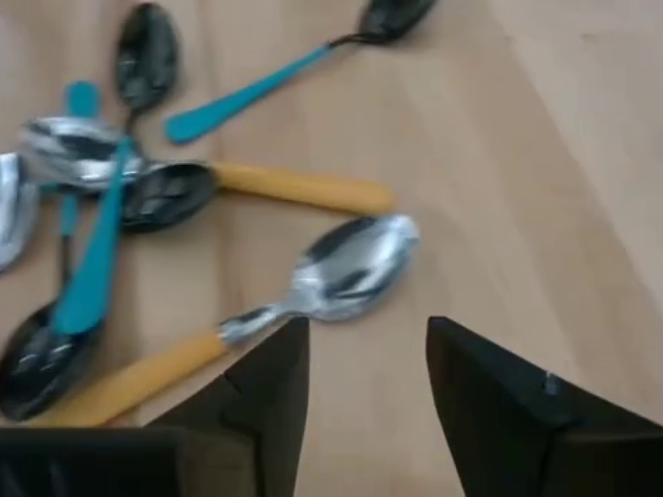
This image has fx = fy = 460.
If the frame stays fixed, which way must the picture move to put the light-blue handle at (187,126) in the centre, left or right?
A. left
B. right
B.
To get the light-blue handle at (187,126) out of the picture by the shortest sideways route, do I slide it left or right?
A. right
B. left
B.
